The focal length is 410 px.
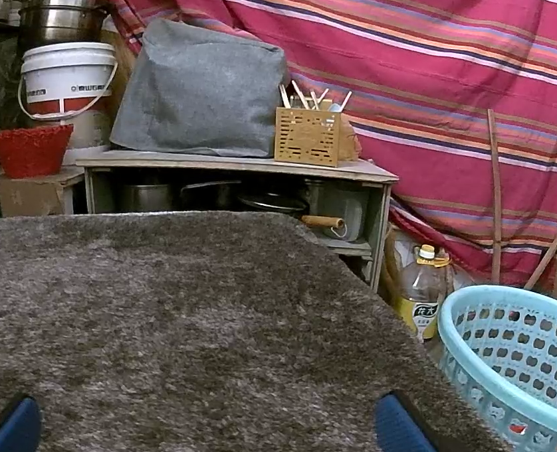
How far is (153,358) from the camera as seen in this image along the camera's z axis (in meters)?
0.269

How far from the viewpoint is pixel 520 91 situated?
51.25 inches

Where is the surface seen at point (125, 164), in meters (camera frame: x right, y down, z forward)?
(-0.359, -0.154, 0.922)

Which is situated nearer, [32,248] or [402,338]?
[402,338]

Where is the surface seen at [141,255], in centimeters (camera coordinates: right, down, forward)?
(-16.1, 3.3, 46.1)

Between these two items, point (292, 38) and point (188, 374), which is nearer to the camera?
point (188, 374)

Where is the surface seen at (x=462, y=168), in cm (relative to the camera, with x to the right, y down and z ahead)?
(66.5, -21.8, 136.1)

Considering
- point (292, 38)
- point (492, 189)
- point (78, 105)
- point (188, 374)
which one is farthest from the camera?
point (492, 189)

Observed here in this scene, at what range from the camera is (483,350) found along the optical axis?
1.418 feet

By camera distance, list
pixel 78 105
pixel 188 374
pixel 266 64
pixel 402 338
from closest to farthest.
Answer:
pixel 188 374 < pixel 402 338 < pixel 266 64 < pixel 78 105

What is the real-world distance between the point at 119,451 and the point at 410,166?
1.331 m

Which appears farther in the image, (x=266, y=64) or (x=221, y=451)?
(x=266, y=64)

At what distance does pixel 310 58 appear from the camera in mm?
1234

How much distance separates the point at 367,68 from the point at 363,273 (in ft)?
2.185

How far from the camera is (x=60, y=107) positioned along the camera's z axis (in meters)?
1.032

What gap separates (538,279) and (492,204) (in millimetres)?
413

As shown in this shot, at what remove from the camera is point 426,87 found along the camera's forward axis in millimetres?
1278

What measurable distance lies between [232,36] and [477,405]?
0.986 metres

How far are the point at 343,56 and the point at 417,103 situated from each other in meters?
0.294

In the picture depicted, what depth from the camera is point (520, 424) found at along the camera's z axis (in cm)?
24.0

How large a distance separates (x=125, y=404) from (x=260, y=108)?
0.874 meters

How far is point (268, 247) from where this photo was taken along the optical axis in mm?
509

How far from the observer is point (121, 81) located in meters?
1.173
